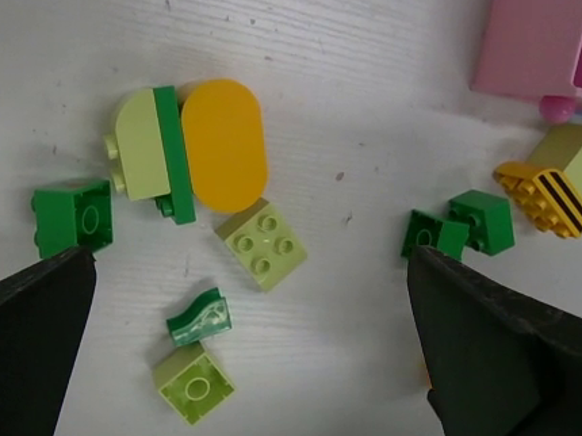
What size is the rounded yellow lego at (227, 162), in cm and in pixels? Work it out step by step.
Actual size: about 6.3 cm
Opposite edges: (215, 80), (235, 212)
Size in the image = sqrt((235 - 215)^2 + (212 - 80)^2) = 134 px
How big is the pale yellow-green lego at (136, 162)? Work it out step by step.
Actual size: about 4.4 cm
Opposite edges: (125, 98), (143, 198)
Size in the image = sqrt((143 - 125)^2 + (198 - 98)^2) = 102 px
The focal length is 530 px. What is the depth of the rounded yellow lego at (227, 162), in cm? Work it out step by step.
Depth = focal length * actual size / size in the image = 530 * 6.3 / 134 = 24.9 cm
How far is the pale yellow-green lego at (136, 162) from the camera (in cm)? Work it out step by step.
Depth = focal length * actual size / size in the image = 530 * 4.4 / 102 = 22.9 cm
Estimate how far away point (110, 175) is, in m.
0.261
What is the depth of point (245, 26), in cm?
27.0
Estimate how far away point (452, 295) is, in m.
0.114
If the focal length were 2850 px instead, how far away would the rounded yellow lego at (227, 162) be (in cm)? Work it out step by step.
Depth = focal length * actual size / size in the image = 2850 * 6.3 / 134 = 134.0 cm
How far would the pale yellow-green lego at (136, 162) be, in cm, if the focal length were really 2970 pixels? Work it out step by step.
Depth = focal length * actual size / size in the image = 2970 * 4.4 / 102 = 128.1 cm
